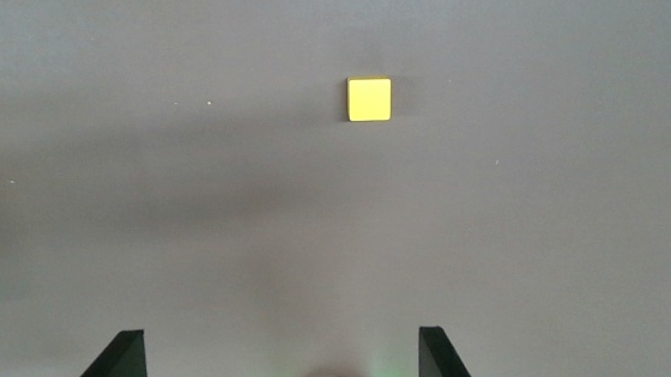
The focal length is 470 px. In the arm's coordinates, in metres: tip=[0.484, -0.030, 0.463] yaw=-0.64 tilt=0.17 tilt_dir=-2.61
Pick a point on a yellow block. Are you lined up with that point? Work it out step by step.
Yellow block: pixel (367, 93)
Spot straight below the gripper: (324, 119)
Offset right in the picture ≈ 0.053 m
Offset up in the picture ≈ 0.037 m
Picture right, in the arm's axes = (cos(yaw), sin(yaw)) = (cos(-0.64), sin(-0.64)) = (0.802, -0.597)
Picture up, in the arm's axes = (-sin(yaw), cos(yaw)) = (0.597, 0.802)
Move = offset right · picture right + offset up · picture up = 0.053 · (0.802, -0.597) + 0.037 · (0.597, 0.802) = (0.065, -0.002) m
Goal = tip + move = (0.484, -0.030) + (0.065, -0.002) = (0.549, -0.032) m
Length of the move = √(0.065² + (-0.002)²) = 0.065 m
Lined up (within 0.02 m)? 0.065 ≥ 0.02, so no
